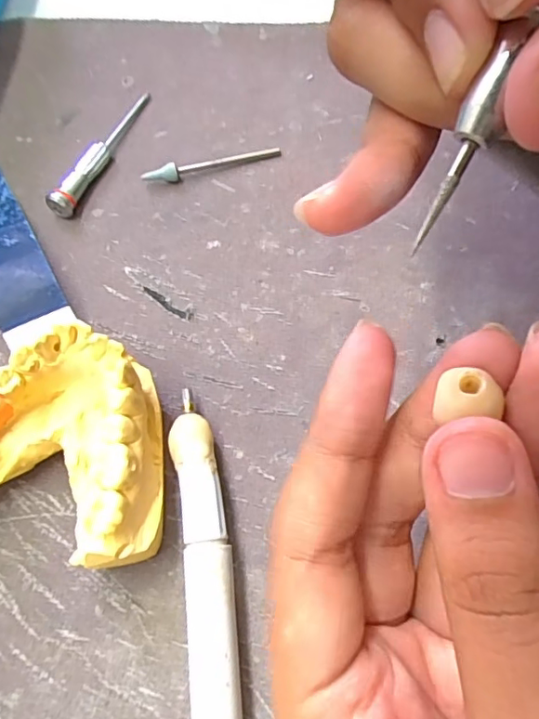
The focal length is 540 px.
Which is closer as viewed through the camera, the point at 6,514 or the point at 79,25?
the point at 6,514

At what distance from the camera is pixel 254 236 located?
0.184 meters

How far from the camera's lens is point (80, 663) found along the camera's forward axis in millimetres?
137

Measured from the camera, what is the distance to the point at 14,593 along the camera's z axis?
0.143m

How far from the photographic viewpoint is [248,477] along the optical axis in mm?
153

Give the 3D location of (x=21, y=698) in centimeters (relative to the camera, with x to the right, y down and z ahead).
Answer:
(-6.1, 8.3, 13.4)

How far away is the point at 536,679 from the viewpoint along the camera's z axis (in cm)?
7.4

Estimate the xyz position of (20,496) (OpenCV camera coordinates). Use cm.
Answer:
(-7.0, 3.8, 15.2)

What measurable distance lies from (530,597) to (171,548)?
95 mm

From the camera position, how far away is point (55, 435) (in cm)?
14.3

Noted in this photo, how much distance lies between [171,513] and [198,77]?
0.162m

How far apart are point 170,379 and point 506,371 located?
101mm

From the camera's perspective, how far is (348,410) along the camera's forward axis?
3.83 inches

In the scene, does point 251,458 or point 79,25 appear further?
point 79,25

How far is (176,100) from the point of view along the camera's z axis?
20.6 cm

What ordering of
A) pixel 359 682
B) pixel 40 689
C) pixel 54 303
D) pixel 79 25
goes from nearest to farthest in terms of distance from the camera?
1. pixel 359 682
2. pixel 40 689
3. pixel 54 303
4. pixel 79 25

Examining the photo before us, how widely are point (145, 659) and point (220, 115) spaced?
0.179m

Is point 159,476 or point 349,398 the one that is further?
point 159,476

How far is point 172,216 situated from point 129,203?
16mm

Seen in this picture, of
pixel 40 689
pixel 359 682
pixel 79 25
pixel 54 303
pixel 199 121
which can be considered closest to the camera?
pixel 359 682

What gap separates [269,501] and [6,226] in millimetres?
124

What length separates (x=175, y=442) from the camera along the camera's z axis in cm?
14.8

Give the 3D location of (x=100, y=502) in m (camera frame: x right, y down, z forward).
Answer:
(-0.040, 0.034, 0.129)
